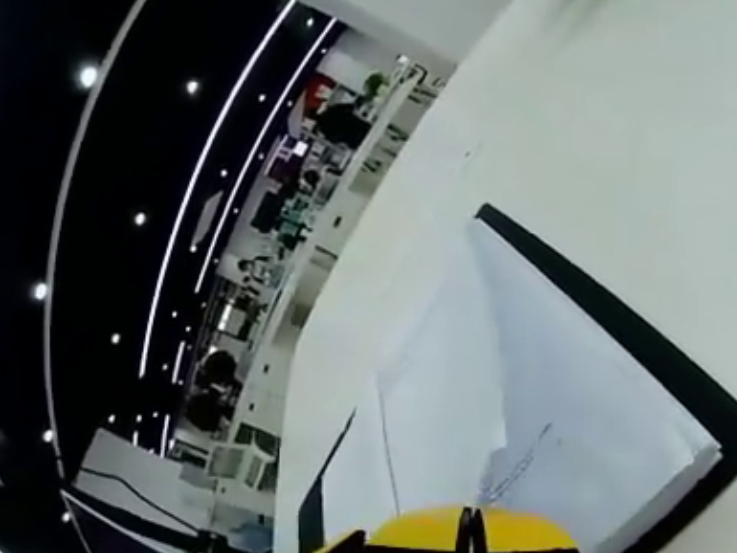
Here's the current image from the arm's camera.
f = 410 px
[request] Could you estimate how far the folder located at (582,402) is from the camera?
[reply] Somewhere near 14.8 cm.
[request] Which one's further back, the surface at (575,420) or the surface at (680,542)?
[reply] The surface at (575,420).
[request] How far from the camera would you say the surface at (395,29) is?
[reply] The camera is 233.3 cm from the surface at (395,29).
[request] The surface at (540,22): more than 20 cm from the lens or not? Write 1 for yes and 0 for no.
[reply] 1
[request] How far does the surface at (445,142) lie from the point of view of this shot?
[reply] Roughly 65.1 cm from the viewpoint.
